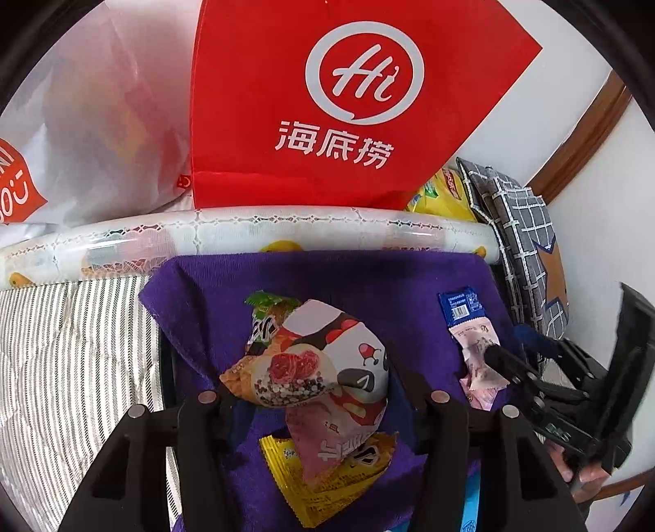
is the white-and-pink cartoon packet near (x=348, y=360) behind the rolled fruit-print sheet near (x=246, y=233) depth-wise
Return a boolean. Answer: false
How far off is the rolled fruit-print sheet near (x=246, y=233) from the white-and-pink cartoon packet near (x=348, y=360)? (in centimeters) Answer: roughly 11 cm
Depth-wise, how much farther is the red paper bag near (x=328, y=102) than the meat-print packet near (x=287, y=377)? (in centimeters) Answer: roughly 6 cm
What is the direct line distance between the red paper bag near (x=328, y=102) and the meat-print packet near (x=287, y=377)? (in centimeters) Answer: roughly 17 cm
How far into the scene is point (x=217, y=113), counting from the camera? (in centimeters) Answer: roughly 13 cm
